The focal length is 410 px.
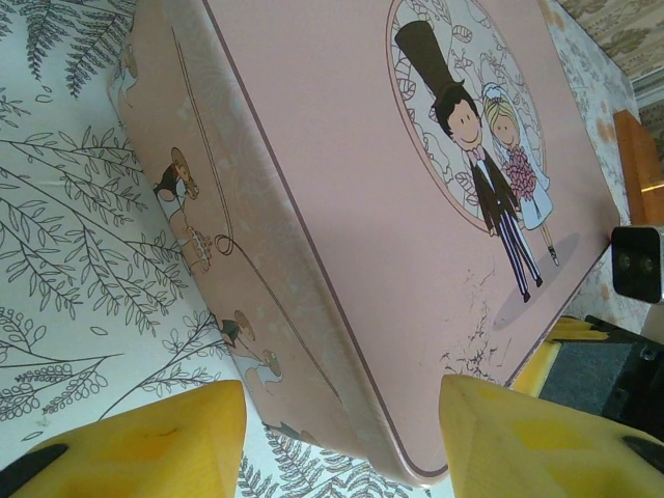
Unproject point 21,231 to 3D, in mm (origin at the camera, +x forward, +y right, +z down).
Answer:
(138, -108, -6)

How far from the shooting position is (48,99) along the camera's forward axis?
151 millimetres

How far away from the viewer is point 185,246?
6.51 inches

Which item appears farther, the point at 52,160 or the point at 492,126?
the point at 492,126

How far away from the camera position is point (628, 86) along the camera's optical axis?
2.311 feet

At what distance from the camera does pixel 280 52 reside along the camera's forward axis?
0.115 m

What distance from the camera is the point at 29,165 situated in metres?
0.143

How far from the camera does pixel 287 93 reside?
0.372ft

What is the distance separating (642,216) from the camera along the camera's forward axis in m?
0.553

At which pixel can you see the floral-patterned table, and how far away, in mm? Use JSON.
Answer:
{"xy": [62, 270], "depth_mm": 143}

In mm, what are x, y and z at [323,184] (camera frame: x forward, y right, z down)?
(114, -3, -18)

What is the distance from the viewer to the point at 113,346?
0.148 meters

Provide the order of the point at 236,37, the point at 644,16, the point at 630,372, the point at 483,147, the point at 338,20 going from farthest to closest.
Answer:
the point at 644,16, the point at 630,372, the point at 483,147, the point at 338,20, the point at 236,37

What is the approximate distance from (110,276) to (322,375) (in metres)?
0.090

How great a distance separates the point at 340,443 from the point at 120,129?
14.8 centimetres

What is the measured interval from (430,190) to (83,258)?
12.8 centimetres

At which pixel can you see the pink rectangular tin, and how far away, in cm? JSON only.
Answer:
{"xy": [342, 156], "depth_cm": 12.1}

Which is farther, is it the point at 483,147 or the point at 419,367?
the point at 483,147

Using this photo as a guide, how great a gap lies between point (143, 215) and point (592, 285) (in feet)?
1.466
